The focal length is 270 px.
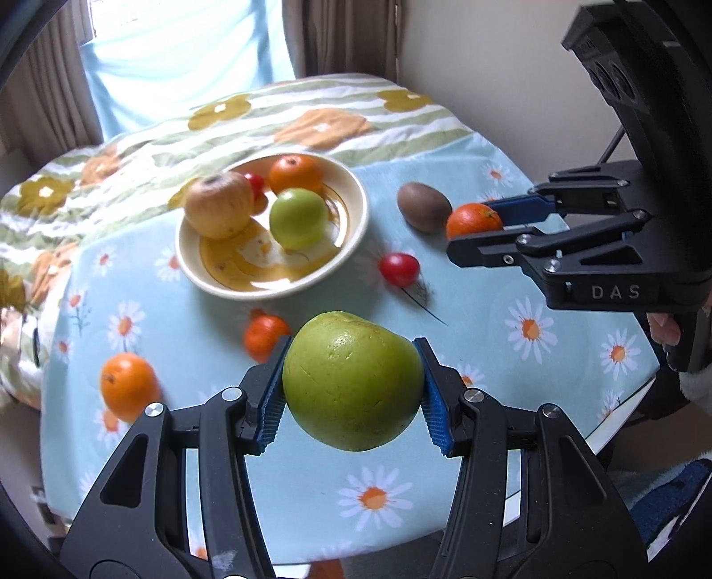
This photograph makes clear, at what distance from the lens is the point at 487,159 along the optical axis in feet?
1.224

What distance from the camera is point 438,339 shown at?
21.9 cm

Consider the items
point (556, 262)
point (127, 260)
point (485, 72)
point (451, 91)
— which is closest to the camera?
point (556, 262)

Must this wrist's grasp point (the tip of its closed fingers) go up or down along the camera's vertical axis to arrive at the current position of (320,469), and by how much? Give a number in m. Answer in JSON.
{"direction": "down", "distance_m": 0.108}

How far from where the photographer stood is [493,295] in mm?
241

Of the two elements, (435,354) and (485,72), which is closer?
(435,354)

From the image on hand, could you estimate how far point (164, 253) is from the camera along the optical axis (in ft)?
0.867

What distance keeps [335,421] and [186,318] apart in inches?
8.55

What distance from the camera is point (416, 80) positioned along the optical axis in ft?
3.525

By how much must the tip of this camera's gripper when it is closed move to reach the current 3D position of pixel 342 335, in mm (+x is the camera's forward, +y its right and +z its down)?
(-48, -3, -15)

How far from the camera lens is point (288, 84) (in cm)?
92.4

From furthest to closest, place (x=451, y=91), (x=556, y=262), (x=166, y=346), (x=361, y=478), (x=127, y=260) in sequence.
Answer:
(x=451, y=91) → (x=127, y=260) → (x=166, y=346) → (x=361, y=478) → (x=556, y=262)

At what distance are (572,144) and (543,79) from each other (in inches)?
8.69

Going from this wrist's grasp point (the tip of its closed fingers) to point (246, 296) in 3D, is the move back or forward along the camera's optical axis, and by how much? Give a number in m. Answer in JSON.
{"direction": "forward", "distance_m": 0.066}

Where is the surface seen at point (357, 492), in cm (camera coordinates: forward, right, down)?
(15.0, 0.2, 15.8)

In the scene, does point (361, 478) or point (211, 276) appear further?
point (211, 276)

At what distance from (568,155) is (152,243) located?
982 mm

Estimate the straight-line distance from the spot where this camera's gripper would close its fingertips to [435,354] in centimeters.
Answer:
11.0

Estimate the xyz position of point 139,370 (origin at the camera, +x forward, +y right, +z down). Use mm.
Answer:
(158, -172, 78)

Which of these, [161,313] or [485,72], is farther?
[485,72]

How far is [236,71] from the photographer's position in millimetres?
1054

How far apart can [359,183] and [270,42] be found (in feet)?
4.596

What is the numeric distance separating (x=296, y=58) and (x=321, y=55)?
0.128m

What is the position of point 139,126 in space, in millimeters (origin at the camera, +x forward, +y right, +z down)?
(985, -1172, -794)

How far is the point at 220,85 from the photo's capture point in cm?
107.0

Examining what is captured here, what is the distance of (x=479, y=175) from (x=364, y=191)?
19.6 cm

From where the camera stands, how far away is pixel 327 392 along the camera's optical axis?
7.2 centimetres
